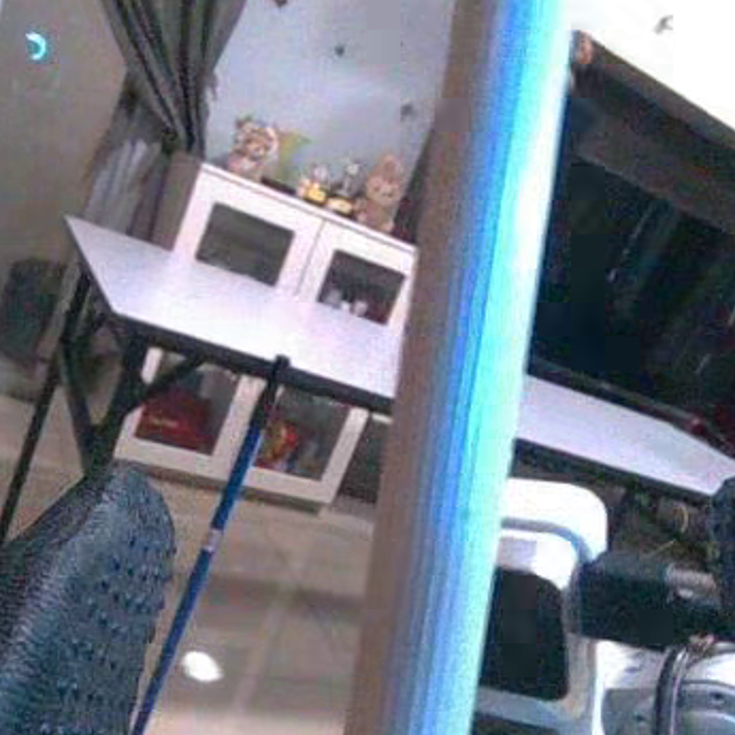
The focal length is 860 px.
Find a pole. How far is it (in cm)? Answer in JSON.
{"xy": [452, 463], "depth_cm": 8.0}
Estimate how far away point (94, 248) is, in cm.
129.5
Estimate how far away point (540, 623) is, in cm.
20.2
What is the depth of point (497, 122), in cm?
8.1
